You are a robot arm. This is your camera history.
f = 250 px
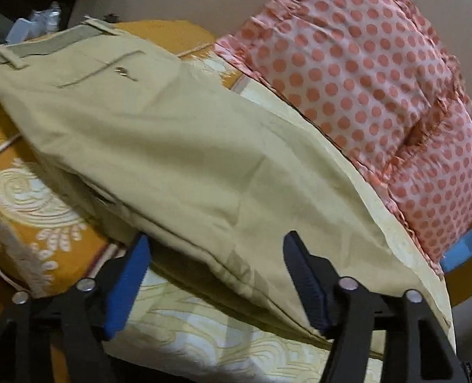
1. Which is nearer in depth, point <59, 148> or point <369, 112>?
Point <59, 148>.
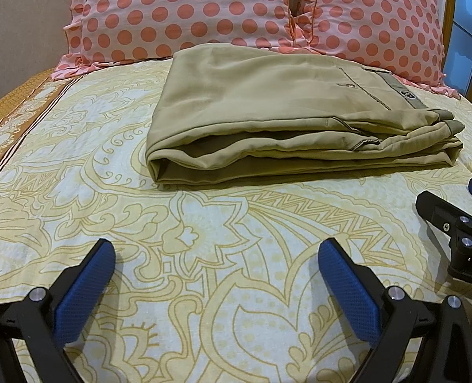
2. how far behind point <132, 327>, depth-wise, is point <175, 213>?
~4.8 cm.
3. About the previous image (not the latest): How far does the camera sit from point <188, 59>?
~33.6 cm.
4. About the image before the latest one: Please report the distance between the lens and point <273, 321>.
~14.8 cm.
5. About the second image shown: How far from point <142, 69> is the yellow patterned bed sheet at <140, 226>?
~30.7 cm.
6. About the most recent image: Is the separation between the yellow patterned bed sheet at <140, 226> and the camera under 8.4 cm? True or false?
False.
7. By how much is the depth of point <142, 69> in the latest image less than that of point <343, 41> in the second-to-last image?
7.3 cm.
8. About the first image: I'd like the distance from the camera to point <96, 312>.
~6.1 cm.
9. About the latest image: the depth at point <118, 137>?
~18.8 cm.
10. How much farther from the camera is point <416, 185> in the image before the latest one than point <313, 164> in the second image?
36.4 cm.
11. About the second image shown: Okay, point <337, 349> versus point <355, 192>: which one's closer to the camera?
Point <337, 349>.
